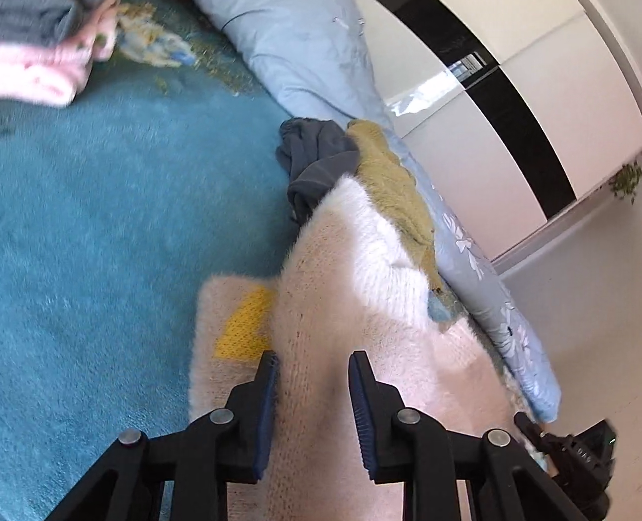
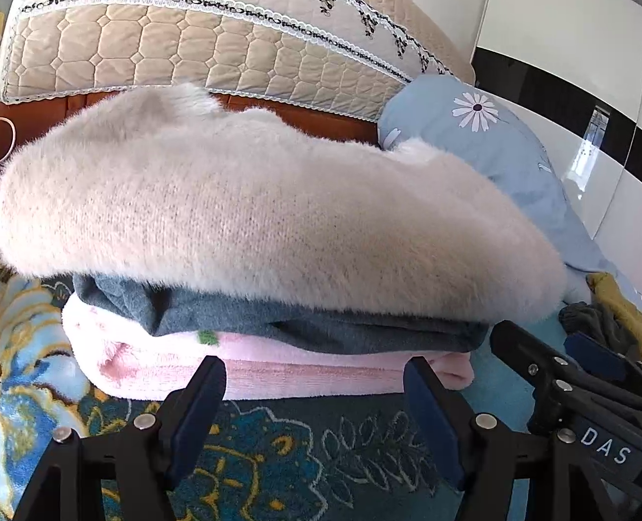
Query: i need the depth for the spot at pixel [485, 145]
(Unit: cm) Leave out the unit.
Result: 62.0
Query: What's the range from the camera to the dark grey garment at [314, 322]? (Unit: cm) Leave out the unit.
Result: 15.3
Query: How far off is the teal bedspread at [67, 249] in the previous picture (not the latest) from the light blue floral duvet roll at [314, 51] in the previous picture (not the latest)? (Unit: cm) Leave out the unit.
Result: 62.6
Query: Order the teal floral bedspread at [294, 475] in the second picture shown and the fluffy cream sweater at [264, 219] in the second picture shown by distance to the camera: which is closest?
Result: fluffy cream sweater
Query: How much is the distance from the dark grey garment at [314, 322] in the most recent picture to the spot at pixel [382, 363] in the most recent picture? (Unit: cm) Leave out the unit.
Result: 6.1
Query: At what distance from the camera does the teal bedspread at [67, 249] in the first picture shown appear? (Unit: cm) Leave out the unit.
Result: 11.5
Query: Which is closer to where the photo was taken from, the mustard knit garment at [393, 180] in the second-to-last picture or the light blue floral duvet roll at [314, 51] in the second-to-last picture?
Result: mustard knit garment
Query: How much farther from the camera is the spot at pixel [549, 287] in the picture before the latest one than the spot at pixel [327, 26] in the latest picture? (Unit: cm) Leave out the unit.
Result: 222.6
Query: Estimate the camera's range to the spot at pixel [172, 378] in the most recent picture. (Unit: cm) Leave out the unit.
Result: 14.3
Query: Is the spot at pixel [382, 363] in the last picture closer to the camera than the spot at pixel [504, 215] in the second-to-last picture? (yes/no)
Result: Yes.
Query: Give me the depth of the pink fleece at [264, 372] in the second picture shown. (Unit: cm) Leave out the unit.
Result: 16.1
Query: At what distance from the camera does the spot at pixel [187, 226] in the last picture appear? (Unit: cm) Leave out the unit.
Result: 9.4
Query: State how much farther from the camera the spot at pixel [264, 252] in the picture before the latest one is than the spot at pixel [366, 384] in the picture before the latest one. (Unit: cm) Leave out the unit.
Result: 14.8
